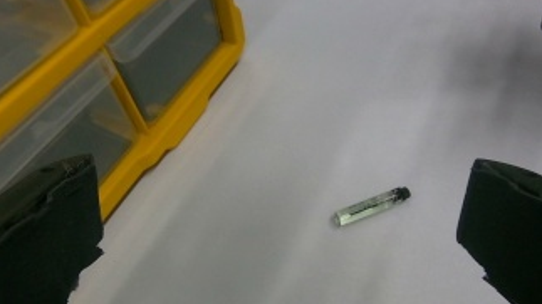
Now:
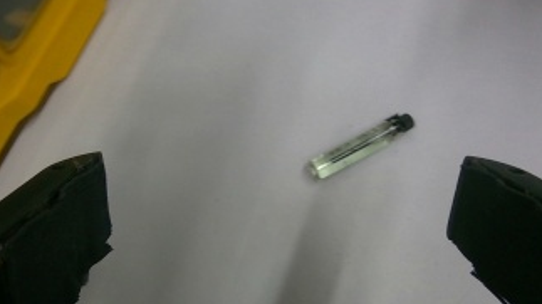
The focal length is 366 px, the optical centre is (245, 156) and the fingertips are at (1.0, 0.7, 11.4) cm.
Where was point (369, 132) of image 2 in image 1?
[377, 196]
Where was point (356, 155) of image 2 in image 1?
[368, 211]
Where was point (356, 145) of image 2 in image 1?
[368, 204]
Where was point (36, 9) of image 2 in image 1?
[166, 104]
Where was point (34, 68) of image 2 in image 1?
[162, 136]
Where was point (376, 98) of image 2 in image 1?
[386, 176]
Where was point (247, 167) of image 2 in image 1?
[290, 213]
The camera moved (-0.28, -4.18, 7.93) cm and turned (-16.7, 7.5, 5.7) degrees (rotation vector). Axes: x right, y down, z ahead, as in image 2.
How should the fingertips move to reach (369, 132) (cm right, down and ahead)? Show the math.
Same point in image 1: (377, 196)
Lens distortion: small
Corrected for the turn = (377, 196) rotated by (16.7, -7.5, -5.7) degrees = (324, 78)
Disparity in y = 78 - 132 = -54 px
Pixels from centre = 78 - 156 = -78 px
Depth = (focal length × move down - pixels from centre × move ahead) / disparity = (366 × (-4.18) - (-78) × 7.93) / (-54) = (-1529.88 - (-618.54)) / (-54) = -911.34 / (-54) = 16.9 cm
Right of the camera = (x - centre x) × depth / focal length = (369 - 245) × 16.9 / 366 = 5.7 cm
Down from the camera = (y - centre y) × depth / focal length = (132 - 156) × 16.9 / 366 = -1.1 cm
Offset = (right, down, depth) - fingertips = (5.7, -1.1, 16.9) - (1.0, 0.7, 11.4) = (4.7, -1.8, 5.5) cm
Would closing now pinch that exact spot? no
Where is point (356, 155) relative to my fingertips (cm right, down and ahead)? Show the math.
Same point in image 1: (368, 211)
Lens distortion: small
Corrected for the turn = (368, 211) rotated by (16.7, -7.5, -5.7) degrees = (316, 94)
Disparity in y = 94 - 155 = -61 px
Pixels from centre = 94 - 156 = -62 px
Depth = (focal length × move down - pixels from centre × move ahead) / disparity = (366 × (-4.18) - (-62) × 7.93) / (-61) = (-1529.88 - (-491.66)) / (-61) = -1038.22 / (-61) = 17.0 cm
Right of the camera = (x - centre x) × depth / focal length = (356 - 245) × 17.0 / 366 = 5.2 cm
Down from the camera = (y - centre y) × depth / focal length = (155 - 156) × 17.0 / 366 = 0.0 cm
Offset = (right, down, depth) - fingertips = (5.2, 0.0, 17.0) - (1.0, 0.7, 11.4) = (4.2, -0.7, 5.6) cm
Would closing now pinch that exact spot? no
